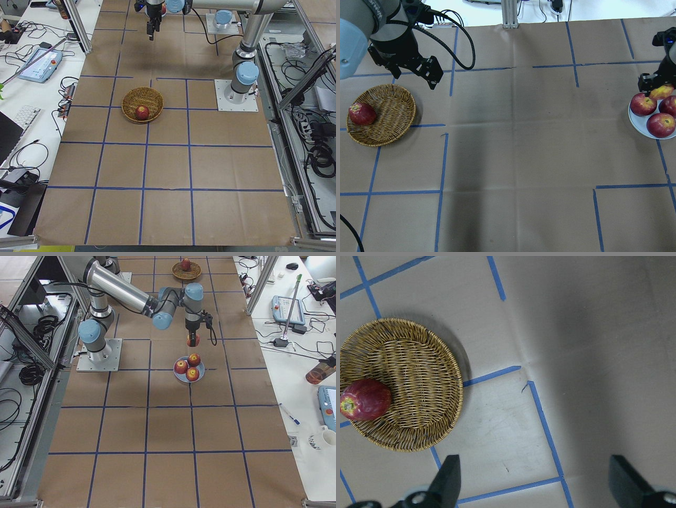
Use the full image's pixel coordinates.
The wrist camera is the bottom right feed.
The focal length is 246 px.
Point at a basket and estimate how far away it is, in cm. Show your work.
Pixel: (414, 376)
Edges: (401, 319), (401, 451)
Apparent size = 451 - 319 = 132 px
True size ≈ 25.1 cm
Distance = focal length · true size / apparent size = 246 · 25.1 / 132 = 46.8 cm
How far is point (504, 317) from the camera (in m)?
0.438
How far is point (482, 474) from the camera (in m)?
0.509
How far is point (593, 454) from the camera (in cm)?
47.3
